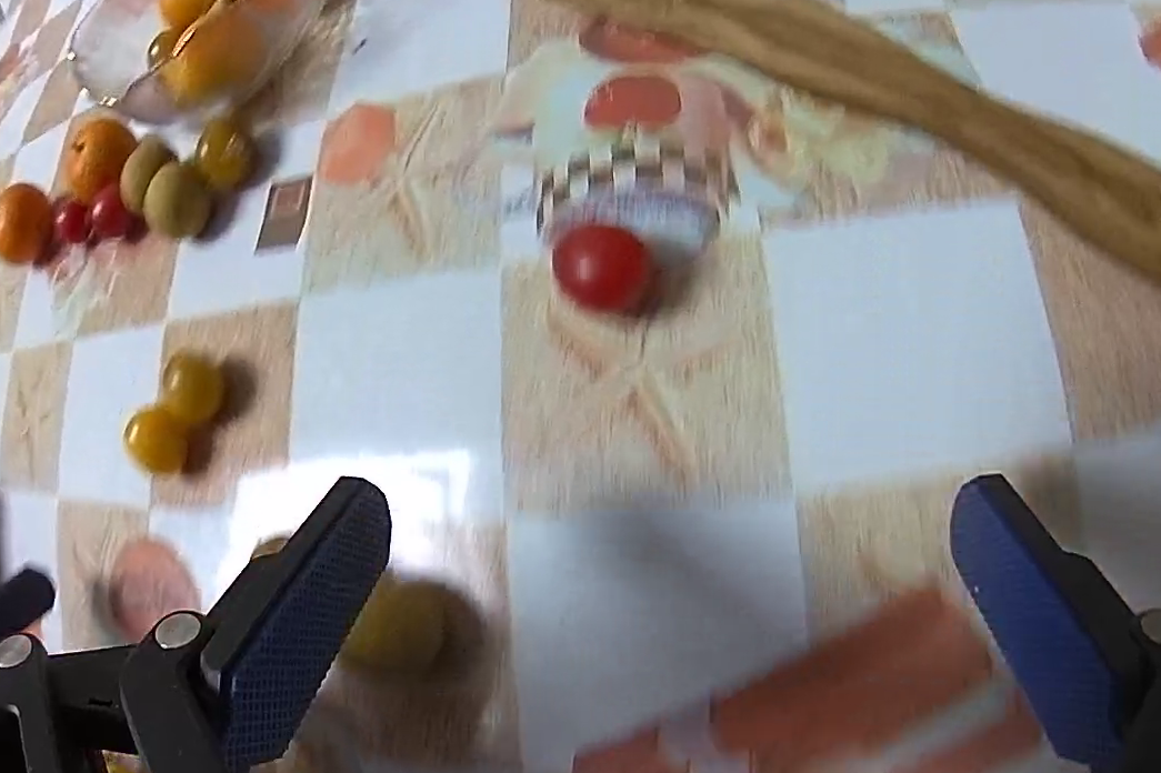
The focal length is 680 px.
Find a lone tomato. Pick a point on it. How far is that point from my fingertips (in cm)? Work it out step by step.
Where the fingertips would meet: pixel (674, 479), depth ≈ 12.9 cm
Lone tomato: pixel (602, 265), depth ≈ 14.8 cm
Ahead = object depth - fingertip depth = 14.8 - 12.9 = 1.9 cm
Right of the fingertips ≈ -1.5 cm
Down from the fingertips ≈ -4.2 cm
Straight-line distance = √(ahead² + right² + down²) = √(1.9² + (-1.5)² + (-4.2)²) = 4.8 cm
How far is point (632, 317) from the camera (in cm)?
16.2
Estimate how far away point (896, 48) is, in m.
0.165
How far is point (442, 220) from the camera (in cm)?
18.0
